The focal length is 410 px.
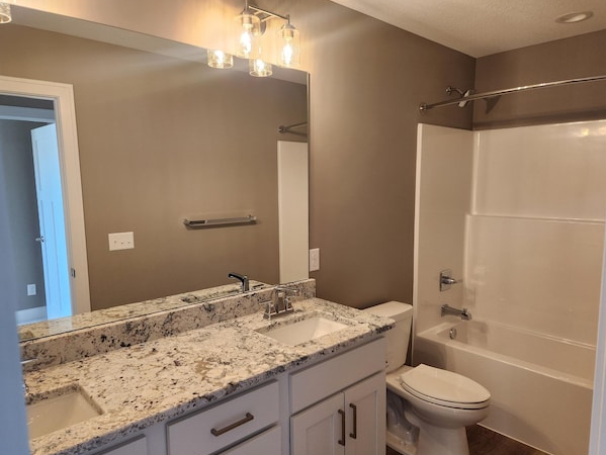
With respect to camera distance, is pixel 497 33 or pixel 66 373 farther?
pixel 497 33

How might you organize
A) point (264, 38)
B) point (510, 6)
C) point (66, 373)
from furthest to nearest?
point (510, 6), point (264, 38), point (66, 373)

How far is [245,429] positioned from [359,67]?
1.91m

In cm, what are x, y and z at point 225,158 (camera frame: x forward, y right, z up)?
(182, -34, 30)

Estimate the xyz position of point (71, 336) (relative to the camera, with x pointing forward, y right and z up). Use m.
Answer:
(1.38, -0.78, -0.36)

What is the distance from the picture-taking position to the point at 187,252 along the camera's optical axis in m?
1.71

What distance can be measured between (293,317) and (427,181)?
1501 mm

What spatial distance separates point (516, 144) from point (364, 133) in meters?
1.37

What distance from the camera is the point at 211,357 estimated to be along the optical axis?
1.39m

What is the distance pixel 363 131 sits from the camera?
7.79ft

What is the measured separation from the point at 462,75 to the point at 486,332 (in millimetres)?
1946

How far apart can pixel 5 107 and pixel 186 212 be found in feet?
2.22

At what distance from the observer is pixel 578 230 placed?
2.72 m

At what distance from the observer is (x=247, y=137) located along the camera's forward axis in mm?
1901

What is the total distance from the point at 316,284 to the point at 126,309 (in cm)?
99

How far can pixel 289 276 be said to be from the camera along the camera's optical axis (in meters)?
2.09

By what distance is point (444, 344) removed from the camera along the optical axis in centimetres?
270

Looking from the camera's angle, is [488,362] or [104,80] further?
[488,362]

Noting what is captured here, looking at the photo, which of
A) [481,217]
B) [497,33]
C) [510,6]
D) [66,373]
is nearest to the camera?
[66,373]

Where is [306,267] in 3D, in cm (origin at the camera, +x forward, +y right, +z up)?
(214, 2, -21)

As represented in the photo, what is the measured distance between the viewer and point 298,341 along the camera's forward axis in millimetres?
1834

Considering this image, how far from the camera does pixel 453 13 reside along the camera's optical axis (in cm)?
233

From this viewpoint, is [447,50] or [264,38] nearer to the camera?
[264,38]
